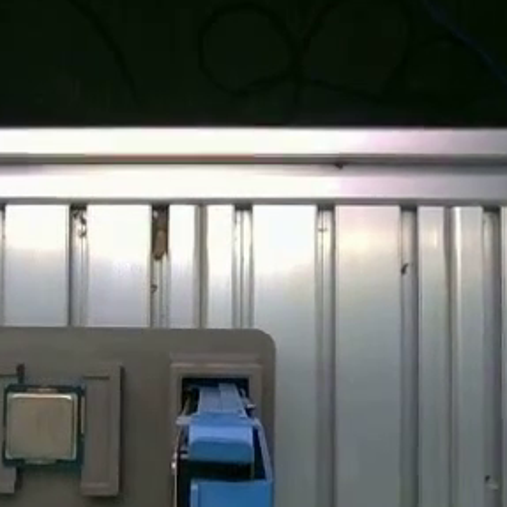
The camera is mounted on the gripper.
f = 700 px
- gripper opening for the small chip (cm): 3
- the small chip camera depth (cm): 32
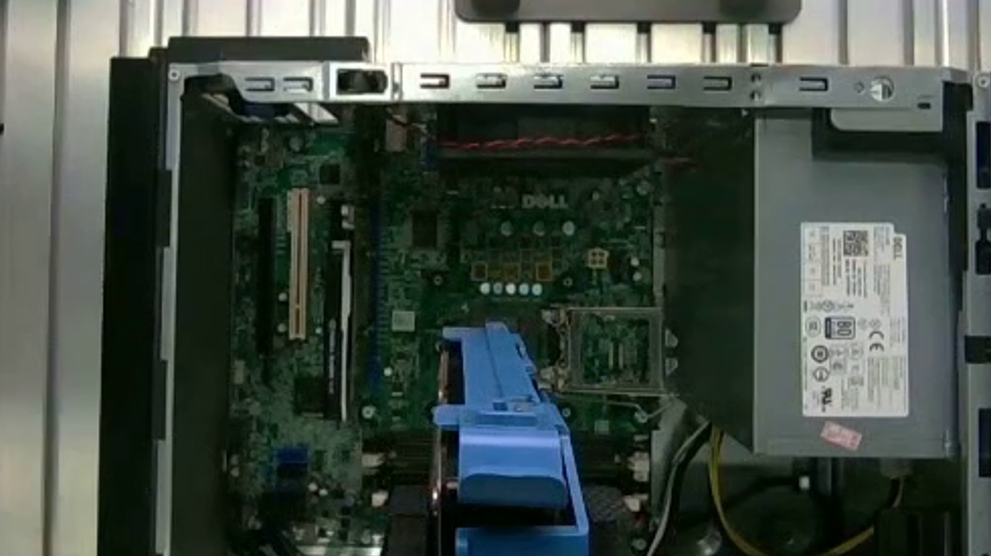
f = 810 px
- gripper opening for the white sticker near (854, 263) (cm): 4
- the small chip near (401, 320) camera depth (cm): 47
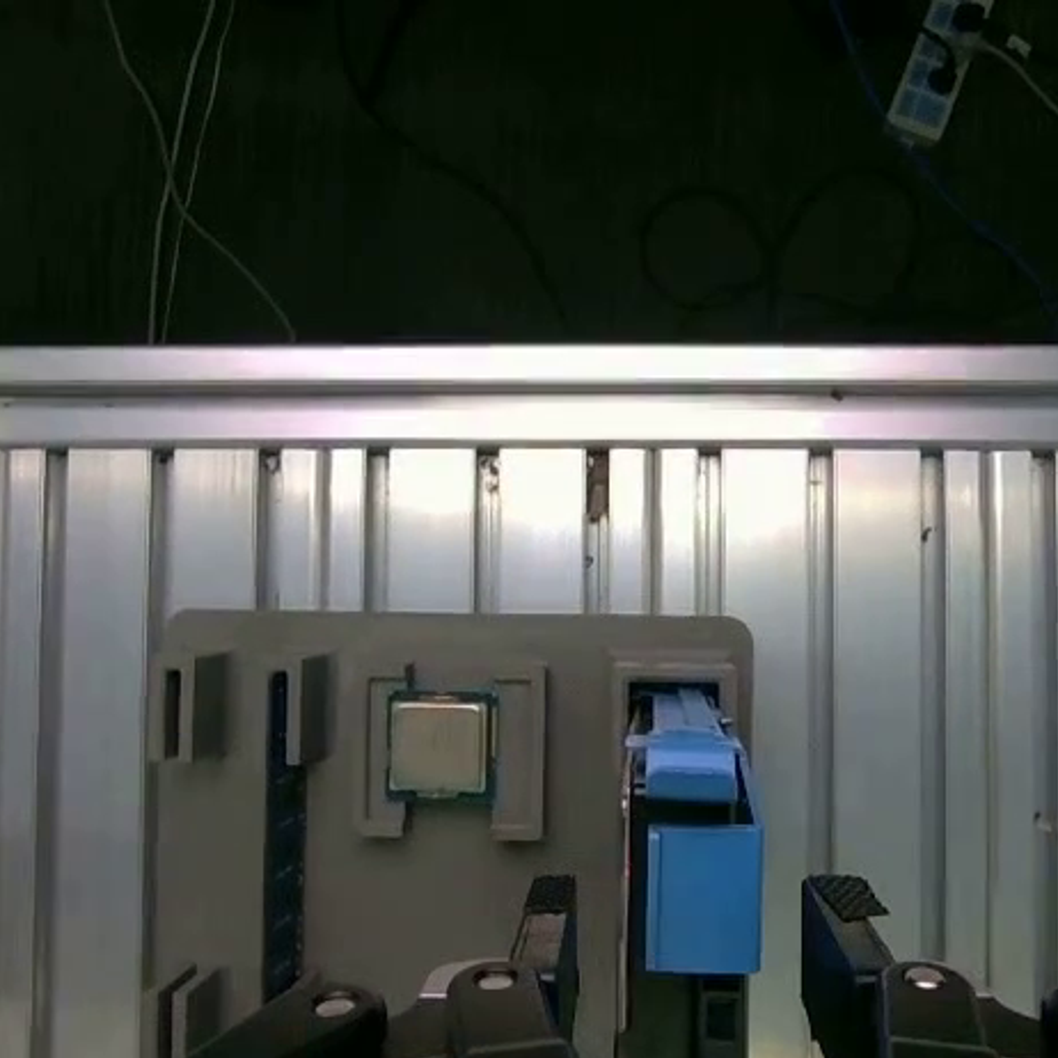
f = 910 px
- the small chip camera depth (cm): 30
